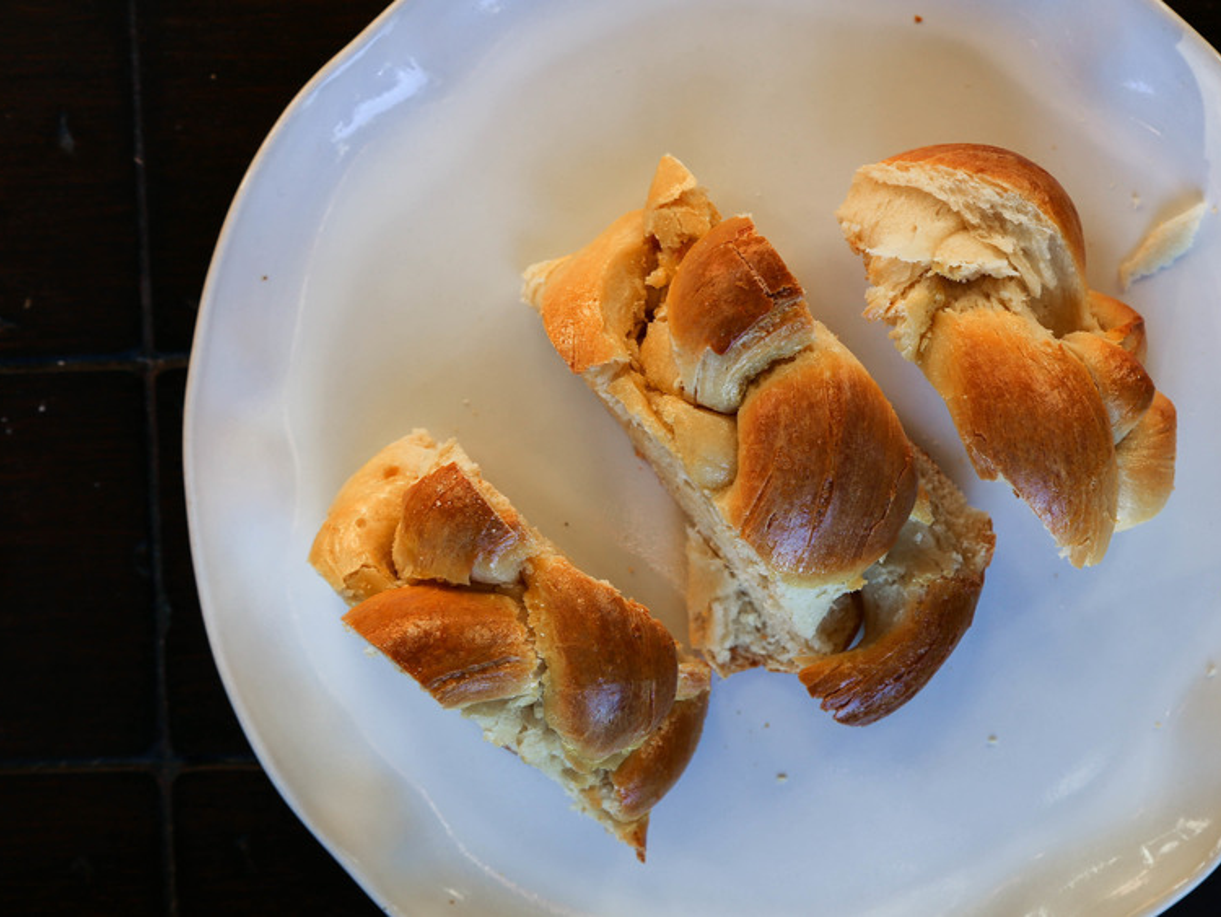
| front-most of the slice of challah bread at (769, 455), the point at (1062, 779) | The slice of challah bread at (769, 455) |
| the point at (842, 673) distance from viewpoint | 258 mm |
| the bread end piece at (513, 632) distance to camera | 241 mm |
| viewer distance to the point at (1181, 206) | 273 mm |
